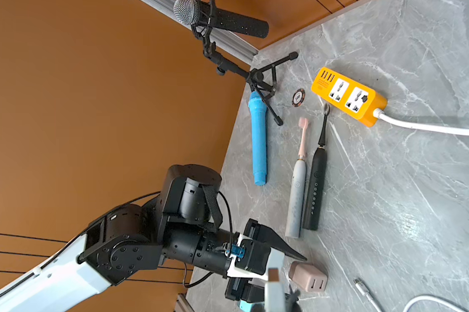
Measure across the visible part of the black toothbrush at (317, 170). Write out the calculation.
Actual size ≈ 21.4 cm
Endpoints: (309, 229), (327, 103)
Apparent size = √((327 − 309)² + (229 − 103)²) = 127 px
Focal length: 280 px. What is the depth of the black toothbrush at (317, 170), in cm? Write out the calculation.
Distance from the camera = focal length × actual size / apparent size = 280 × 21.4 / 127 = 47.2 cm
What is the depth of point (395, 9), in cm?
48.2
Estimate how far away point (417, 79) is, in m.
0.41
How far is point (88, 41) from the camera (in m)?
0.69
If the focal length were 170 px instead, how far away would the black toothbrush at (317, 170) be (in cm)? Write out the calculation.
Distance from the camera = focal length × actual size / apparent size = 170 × 21.4 / 127 = 28.6 cm
